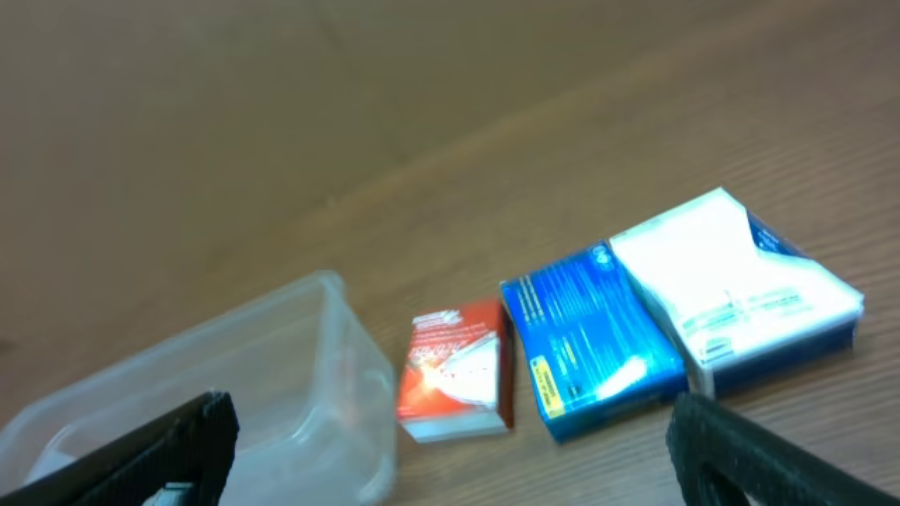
Tell me the width of the blue box at [605, 360] in the real world.
(A) 0.08 m (B) 0.04 m

A

distance camera the container at [286, 352]
(A) 0.14 m (B) 0.61 m (C) 0.23 m (D) 0.37 m

D

Need depth of the blue box at [605, 360] from the camera.
(A) 0.26 m (B) 0.13 m

A

